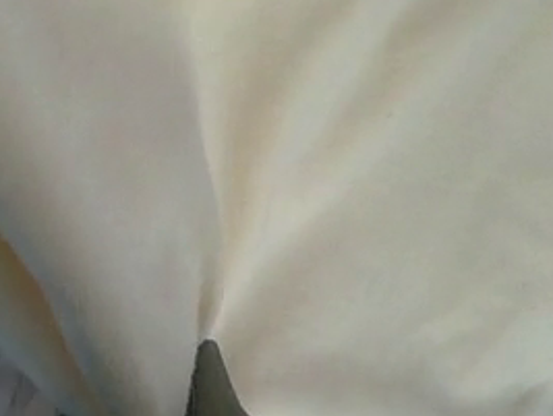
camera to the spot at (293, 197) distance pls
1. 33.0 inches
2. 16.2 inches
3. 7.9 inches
3.
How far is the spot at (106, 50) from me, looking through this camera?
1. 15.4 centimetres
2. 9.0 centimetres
1.
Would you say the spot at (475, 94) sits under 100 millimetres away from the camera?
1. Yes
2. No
2.
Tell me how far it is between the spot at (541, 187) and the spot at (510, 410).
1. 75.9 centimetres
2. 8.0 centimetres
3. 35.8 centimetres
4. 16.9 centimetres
2.
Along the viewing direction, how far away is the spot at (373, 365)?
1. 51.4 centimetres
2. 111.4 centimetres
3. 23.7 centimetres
3.
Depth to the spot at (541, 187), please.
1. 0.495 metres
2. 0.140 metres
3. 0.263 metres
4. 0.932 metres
3.
